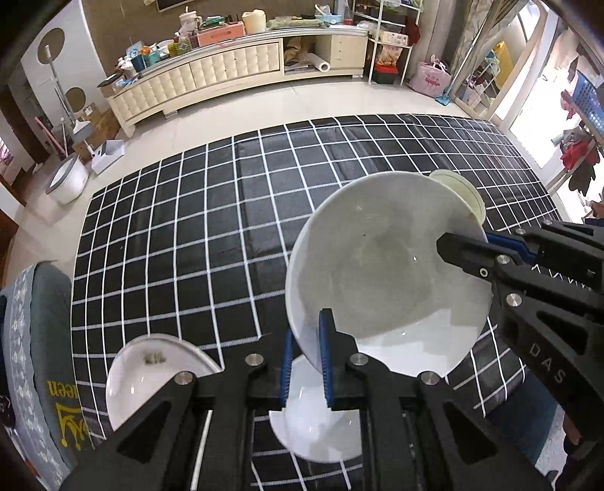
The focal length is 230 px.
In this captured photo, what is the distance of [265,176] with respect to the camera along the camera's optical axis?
340 mm

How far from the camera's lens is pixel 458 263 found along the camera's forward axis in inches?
4.35

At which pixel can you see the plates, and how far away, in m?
[313, 426], 0.188 m

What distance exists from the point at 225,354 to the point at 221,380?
20.0 centimetres

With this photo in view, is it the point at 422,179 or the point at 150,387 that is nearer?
the point at 422,179

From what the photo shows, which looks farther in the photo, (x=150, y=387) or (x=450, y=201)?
(x=150, y=387)

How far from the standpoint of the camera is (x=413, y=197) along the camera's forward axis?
0.394 ft

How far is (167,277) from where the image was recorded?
10.76 inches

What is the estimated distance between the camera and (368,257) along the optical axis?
146 mm

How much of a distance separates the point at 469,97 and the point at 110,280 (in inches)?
97.84

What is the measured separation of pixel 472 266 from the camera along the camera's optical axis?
99 mm

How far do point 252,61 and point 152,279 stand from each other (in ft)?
4.682

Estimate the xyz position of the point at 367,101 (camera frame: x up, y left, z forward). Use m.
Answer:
(0.960, -0.394, 1.196)

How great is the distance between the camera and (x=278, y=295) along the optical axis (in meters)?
0.267

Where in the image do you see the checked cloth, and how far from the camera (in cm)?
(211,226), 30.4 cm

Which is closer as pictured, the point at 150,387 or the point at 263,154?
the point at 150,387

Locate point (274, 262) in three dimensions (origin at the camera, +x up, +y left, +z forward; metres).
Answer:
(-0.012, 0.038, 0.283)

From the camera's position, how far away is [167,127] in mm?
1103

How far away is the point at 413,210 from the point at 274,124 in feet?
3.829
